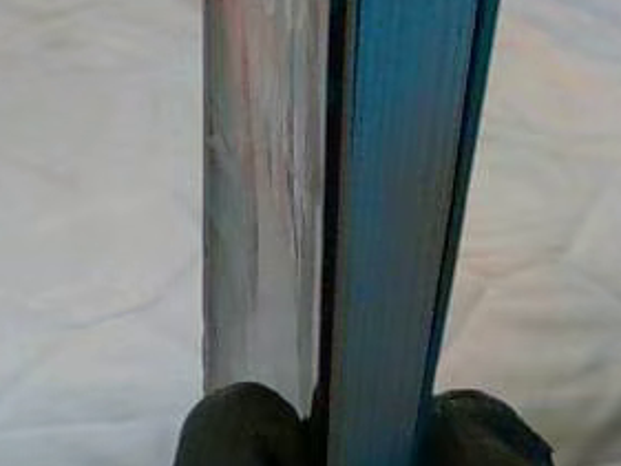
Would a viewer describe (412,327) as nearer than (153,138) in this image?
Yes

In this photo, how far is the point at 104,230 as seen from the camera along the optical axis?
1.516ft

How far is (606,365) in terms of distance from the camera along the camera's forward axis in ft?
1.33

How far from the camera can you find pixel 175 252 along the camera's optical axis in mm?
443

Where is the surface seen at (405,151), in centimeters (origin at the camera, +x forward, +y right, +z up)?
(6.4, 0.7, 0.6)

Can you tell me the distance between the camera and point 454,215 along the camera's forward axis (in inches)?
2.61

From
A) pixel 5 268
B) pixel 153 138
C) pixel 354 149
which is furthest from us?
pixel 153 138

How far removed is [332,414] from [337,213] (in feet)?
0.06

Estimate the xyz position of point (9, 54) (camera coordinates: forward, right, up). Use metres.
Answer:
(0.665, -0.220, 0.129)

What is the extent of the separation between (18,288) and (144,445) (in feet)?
0.36

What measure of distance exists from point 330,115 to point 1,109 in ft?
1.86

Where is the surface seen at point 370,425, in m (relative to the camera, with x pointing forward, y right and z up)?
(0.071, 0.005, -0.016)

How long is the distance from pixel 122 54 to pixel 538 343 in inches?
14.90

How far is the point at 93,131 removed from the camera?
0.55 meters

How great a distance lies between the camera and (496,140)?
506 millimetres

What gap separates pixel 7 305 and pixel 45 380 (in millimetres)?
52

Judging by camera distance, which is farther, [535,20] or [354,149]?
[535,20]

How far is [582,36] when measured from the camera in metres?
0.60

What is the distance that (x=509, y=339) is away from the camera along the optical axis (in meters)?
0.41

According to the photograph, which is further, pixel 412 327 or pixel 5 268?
pixel 5 268

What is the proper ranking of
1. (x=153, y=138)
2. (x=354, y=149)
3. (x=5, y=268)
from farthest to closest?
(x=153, y=138), (x=5, y=268), (x=354, y=149)

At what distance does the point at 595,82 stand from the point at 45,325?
347mm

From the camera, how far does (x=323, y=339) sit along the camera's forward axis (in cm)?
6.9
